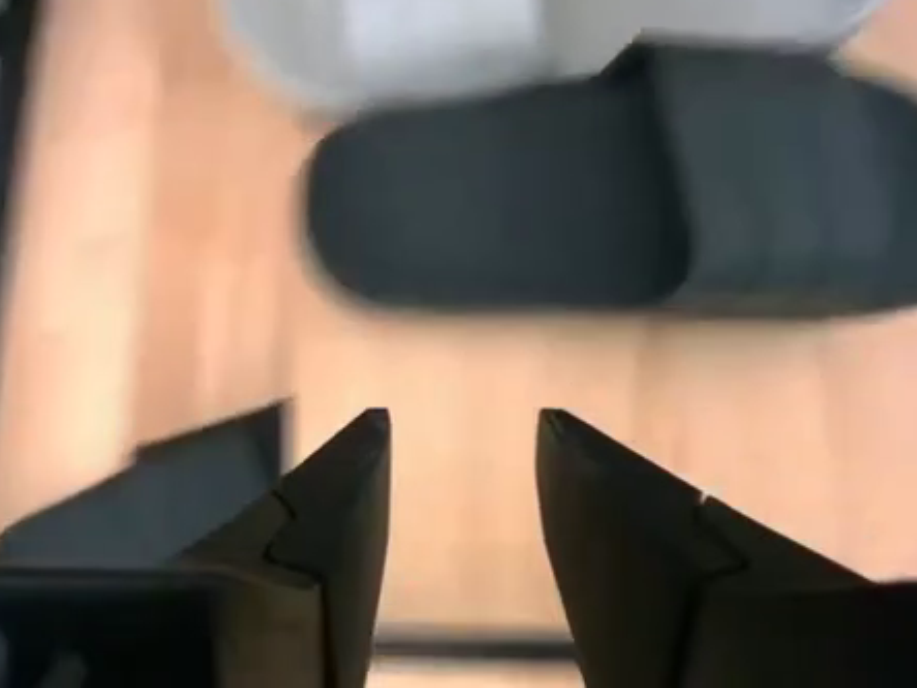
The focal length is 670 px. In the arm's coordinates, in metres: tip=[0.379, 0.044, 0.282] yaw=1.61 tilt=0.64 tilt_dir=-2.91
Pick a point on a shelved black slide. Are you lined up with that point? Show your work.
Shelved black slide: pixel (659, 182)
Where the gripper would land if lowered straight down: (488, 478)
Offset right in the image: about 0.063 m
Offset up in the image: about 0.098 m
Image right, in the arm's axes = (cos(yaw), sin(yaw)) = (cos(1.61), sin(1.61)) = (-0.039, 0.999)
Image up, in the arm's axes = (-sin(yaw), cos(yaw)) = (-0.999, -0.039)
Move = offset right * image right + offset up * image up = 0.063 * (-0.039, 0.999) + 0.098 * (-0.999, -0.039) = (-0.100, 0.059) m
Target = tip + move = (0.379, 0.044) + (-0.100, 0.059) = (0.279, 0.103) m
Distance to move = sqrt((-0.100)^2 + 0.059^2) = 0.116 m
Lined up (within 0.02 m)? 0.116 >= 0.02, so no
